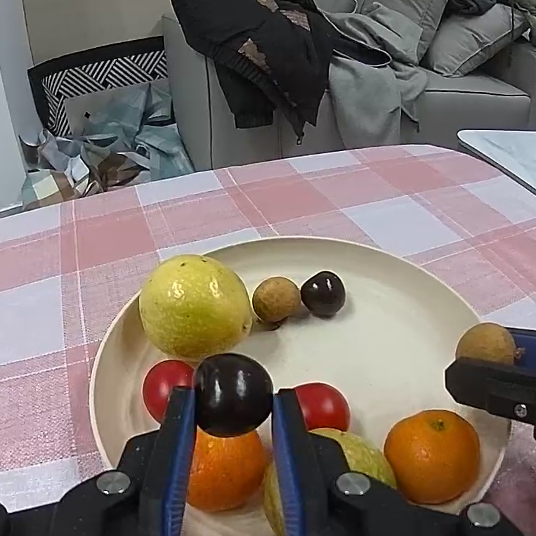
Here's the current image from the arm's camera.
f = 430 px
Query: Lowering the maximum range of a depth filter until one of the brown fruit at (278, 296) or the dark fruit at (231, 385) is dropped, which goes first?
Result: the brown fruit
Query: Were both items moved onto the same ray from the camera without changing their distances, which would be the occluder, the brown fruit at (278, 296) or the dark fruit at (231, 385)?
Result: the dark fruit
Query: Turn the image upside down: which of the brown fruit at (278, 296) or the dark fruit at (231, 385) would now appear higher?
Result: the dark fruit
